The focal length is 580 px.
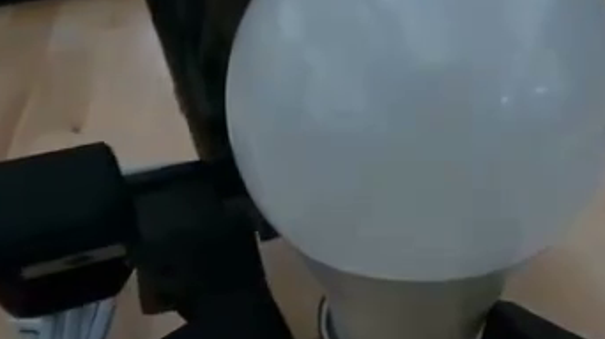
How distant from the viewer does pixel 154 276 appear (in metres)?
0.15

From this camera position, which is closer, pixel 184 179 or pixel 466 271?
pixel 466 271

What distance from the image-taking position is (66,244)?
0.13 meters

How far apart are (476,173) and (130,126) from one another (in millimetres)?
290

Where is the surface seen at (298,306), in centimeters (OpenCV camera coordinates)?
(-0.2, 5.4, 22.2)

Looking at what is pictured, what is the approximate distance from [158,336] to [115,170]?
0.10 meters

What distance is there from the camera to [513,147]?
0.246 ft

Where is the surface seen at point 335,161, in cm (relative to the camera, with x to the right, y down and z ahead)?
(0.4, -0.1, 7.8)

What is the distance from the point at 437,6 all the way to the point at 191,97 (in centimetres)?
9.8

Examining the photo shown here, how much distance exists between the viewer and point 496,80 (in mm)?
74

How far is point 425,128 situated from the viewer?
0.247 ft

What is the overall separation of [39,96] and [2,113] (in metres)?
0.03

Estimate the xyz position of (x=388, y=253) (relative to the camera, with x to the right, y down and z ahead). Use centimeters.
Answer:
(1.2, 1.2, 7.9)

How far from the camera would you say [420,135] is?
0.07 metres

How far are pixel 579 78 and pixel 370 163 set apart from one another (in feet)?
0.10

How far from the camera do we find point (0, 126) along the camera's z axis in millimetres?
353

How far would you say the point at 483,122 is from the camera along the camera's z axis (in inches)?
2.93

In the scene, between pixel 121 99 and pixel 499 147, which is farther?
pixel 121 99

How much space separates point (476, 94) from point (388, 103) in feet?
0.04

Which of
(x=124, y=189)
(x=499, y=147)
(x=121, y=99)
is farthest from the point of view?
(x=121, y=99)

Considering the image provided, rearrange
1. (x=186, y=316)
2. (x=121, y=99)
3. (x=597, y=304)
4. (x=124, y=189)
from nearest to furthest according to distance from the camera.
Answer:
(x=124, y=189) < (x=186, y=316) < (x=597, y=304) < (x=121, y=99)

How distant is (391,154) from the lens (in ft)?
0.25

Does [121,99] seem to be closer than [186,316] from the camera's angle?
No
